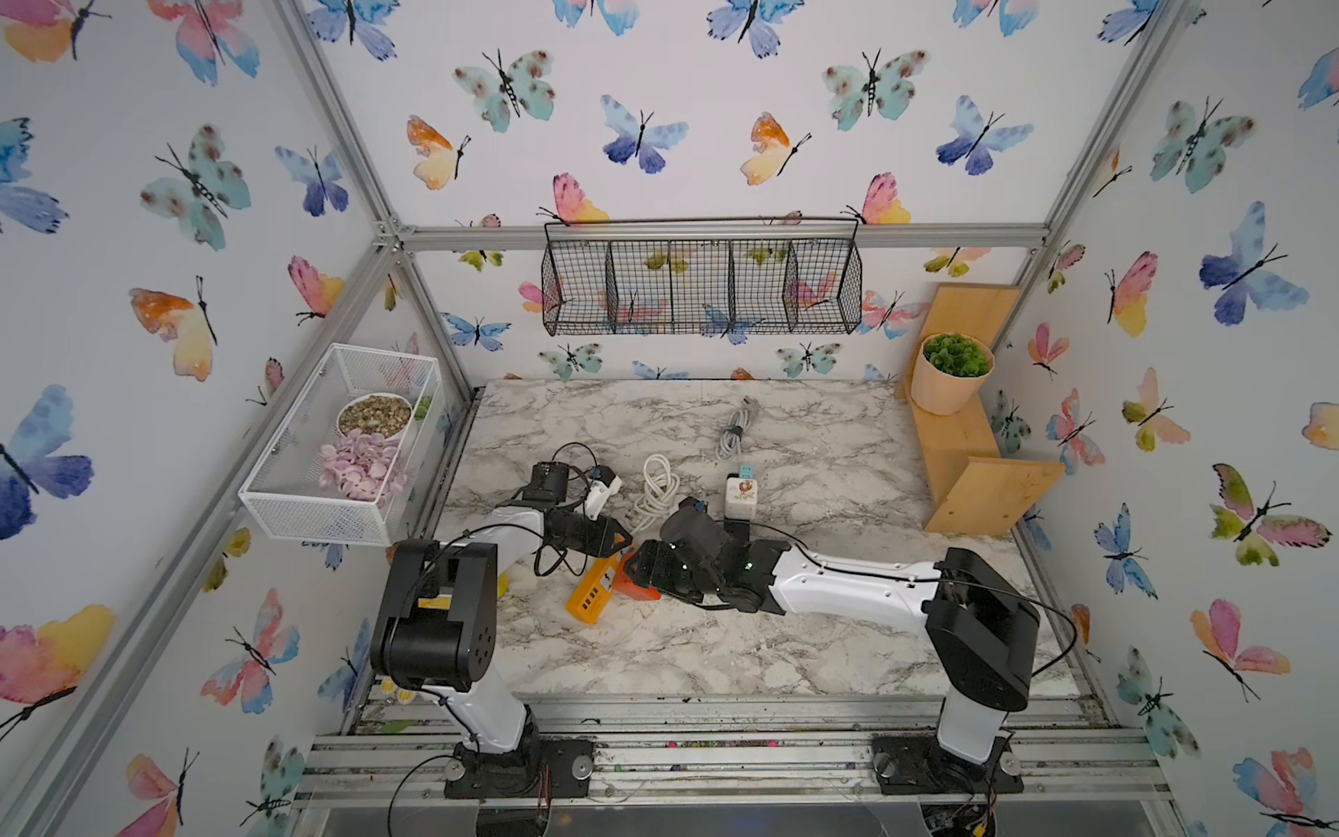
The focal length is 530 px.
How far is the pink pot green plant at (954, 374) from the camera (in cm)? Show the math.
Actual size: about 16.6 cm
Opposite edges: (954, 333), (954, 416)
Apparent size = 416 - 333 = 83 px
Depth = focal length * actual size / apparent size = 530 * 16.6 / 83 = 106.0 cm
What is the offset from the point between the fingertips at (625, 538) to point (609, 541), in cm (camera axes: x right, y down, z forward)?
-1.6, -1.0, -8.0
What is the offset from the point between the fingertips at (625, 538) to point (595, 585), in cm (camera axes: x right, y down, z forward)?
-3.9, 6.4, -7.6
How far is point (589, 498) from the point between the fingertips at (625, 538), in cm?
12.7
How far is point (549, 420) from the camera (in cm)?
117.7
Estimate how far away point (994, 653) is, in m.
0.463
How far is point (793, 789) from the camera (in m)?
0.742
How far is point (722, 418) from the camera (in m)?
1.176
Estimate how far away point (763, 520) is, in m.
1.018
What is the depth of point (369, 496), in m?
0.634
